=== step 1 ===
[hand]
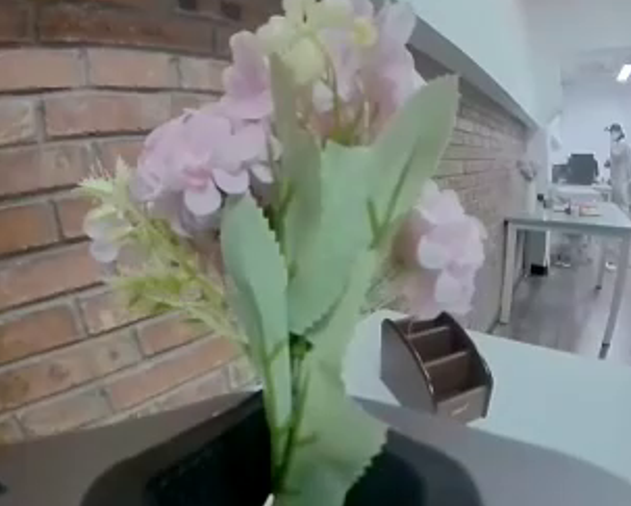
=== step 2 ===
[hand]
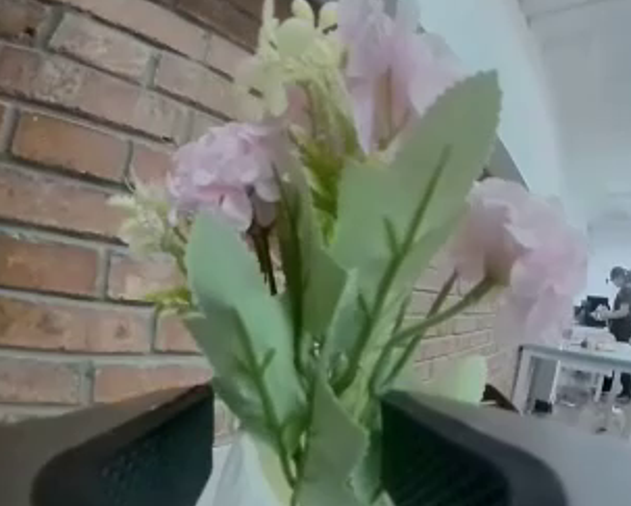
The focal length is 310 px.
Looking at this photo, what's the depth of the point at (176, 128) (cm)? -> 31.8cm.
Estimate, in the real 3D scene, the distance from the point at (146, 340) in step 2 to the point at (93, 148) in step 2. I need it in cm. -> 20.7cm.
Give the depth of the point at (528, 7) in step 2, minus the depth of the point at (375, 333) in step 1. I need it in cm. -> 78.8cm.
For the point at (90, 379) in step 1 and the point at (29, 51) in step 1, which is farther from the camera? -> The point at (90, 379) in step 1.
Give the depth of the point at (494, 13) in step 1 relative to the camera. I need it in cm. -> 103.8cm.
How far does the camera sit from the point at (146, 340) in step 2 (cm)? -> 30.7cm.
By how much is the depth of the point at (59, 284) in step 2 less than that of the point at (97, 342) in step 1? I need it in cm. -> 8.2cm.
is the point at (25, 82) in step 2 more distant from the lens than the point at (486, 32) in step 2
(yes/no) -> No.
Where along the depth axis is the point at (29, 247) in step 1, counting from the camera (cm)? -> 26.6cm.
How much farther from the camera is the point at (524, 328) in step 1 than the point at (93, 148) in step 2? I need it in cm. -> 162.4cm.
